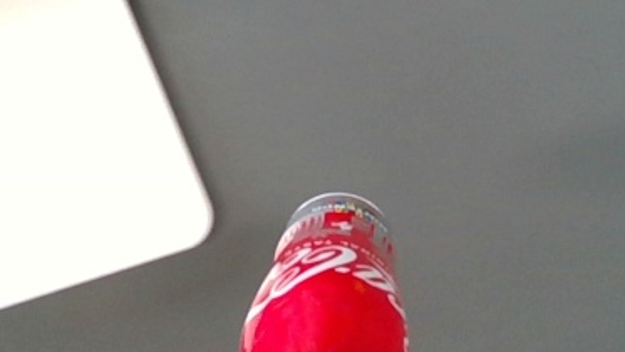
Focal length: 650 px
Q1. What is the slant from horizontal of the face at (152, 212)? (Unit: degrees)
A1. 1 degree

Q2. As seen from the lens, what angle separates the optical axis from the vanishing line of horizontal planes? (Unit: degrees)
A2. 76 degrees

